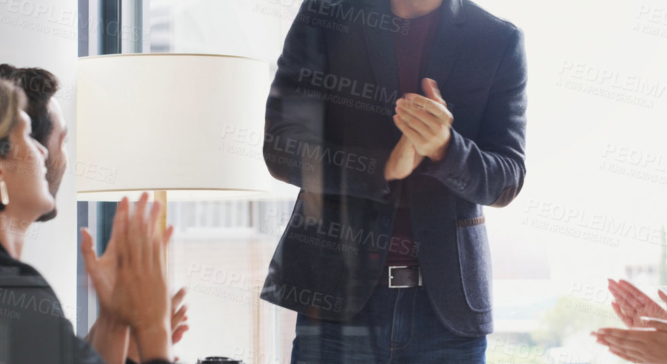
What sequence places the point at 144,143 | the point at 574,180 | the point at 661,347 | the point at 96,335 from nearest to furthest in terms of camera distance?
1. the point at 96,335
2. the point at 661,347
3. the point at 144,143
4. the point at 574,180

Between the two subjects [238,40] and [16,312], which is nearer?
[16,312]

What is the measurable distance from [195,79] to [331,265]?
77 cm

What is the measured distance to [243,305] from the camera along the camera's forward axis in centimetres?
366

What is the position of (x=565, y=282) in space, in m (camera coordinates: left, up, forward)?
(-0.76, -0.33, 3.43)

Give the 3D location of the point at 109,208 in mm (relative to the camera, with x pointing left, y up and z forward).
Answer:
(765, -89, 3594)

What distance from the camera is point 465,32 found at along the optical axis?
3.30 metres

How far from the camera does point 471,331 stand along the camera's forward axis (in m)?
3.15

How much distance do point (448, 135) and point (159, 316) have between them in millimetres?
1514

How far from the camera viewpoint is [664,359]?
2.19m

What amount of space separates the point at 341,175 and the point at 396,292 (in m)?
0.43

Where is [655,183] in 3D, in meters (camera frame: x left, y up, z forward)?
(-1.03, 0.00, 3.30)

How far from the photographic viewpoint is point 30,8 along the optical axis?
10.1 ft

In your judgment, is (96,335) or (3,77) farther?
(3,77)

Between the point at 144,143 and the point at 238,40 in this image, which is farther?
the point at 238,40

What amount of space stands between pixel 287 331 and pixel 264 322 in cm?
16

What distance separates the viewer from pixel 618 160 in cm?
336

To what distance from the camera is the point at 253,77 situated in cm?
304

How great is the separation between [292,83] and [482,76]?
0.62m

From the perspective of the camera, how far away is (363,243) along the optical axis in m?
3.28

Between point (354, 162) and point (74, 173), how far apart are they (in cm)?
89

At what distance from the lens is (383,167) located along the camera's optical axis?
3.35 metres

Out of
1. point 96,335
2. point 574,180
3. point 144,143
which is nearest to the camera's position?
point 96,335
